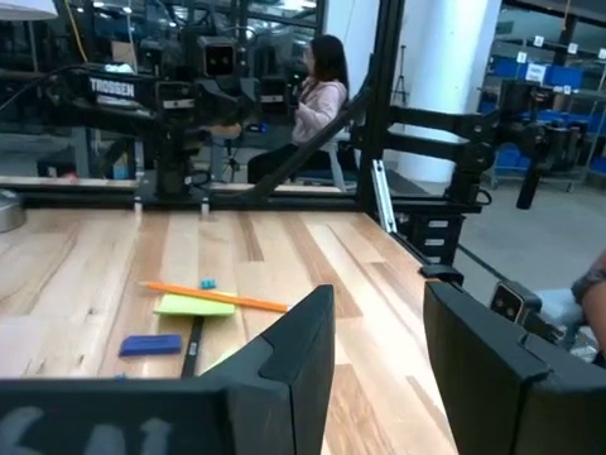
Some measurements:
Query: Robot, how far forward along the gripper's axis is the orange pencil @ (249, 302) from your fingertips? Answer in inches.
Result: approx. 11.8 inches
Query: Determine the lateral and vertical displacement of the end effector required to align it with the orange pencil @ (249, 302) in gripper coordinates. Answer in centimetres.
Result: 11.8 centimetres left, 17.2 centimetres down
